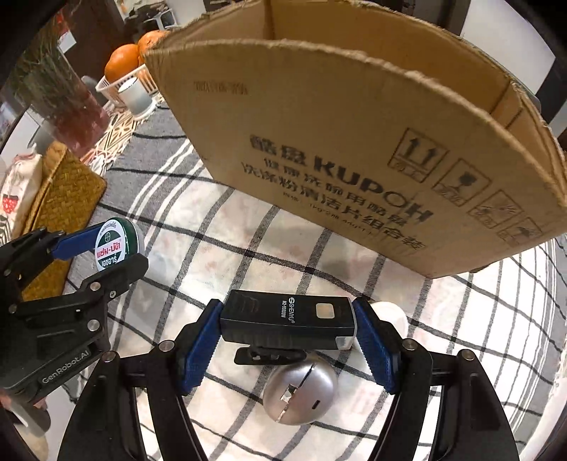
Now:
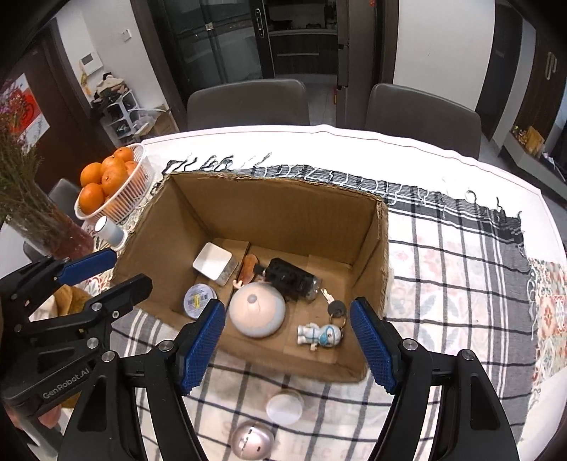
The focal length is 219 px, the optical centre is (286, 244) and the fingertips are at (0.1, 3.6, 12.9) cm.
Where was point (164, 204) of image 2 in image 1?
[248, 18]
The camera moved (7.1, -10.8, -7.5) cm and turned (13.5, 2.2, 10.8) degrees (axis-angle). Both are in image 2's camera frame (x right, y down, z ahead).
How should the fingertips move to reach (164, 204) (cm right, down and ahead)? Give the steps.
Match in image 1: (248, 18)
Lens distortion: too large to triangulate
Depth ~ 21.9 cm
Right of the camera ~ -13.9 cm
Down from the camera ~ -4.5 cm
Offset = (right, down, depth) - fingertips = (-13.9, -4.5, 21.9) - (0.1, 3.6, 12.9) = (-14.0, -8.1, 9.0) cm
Between the fingers? no
